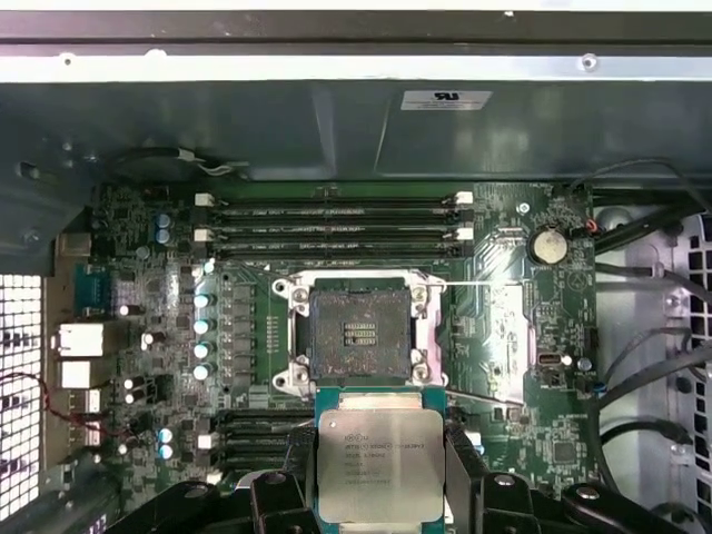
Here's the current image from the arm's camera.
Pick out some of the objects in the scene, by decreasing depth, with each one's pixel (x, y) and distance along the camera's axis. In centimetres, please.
- black cable: [615, 238]; 27.5 cm
- black cable: [672, 431]; 27.0 cm
- black RAM slot: [387, 219]; 26.2 cm
- black cable: [696, 290]; 26.2 cm
- green computer motherboard: [226, 284]; 26.1 cm
- metal CPU socket: [353, 334]; 26.0 cm
- black RAM slot: [266, 416]; 25.7 cm
- black RAM slot: [244, 451]; 25.4 cm
- black cable: [691, 189]; 25.1 cm
- black RAM slot: [266, 462]; 25.1 cm
- black cable: [670, 507]; 25.0 cm
- red wire: [75, 419]; 23.9 cm
- black cable: [210, 166]; 23.8 cm
- black cable: [655, 372]; 21.1 cm
- metal CPU socket: [386, 465]; 14.8 cm

